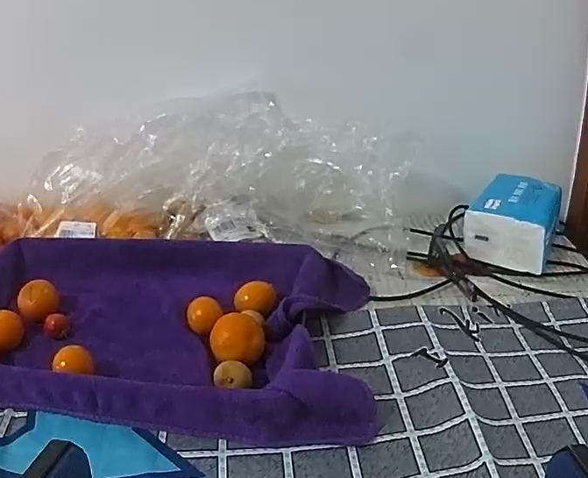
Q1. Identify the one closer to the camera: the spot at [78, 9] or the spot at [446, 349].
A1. spot at [446, 349]

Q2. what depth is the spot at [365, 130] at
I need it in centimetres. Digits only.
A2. 54.7

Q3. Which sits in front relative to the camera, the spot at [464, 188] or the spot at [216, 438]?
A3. spot at [216, 438]

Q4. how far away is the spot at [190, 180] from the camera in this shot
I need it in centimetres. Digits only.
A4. 59.8

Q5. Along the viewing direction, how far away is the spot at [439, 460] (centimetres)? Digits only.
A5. 31.3

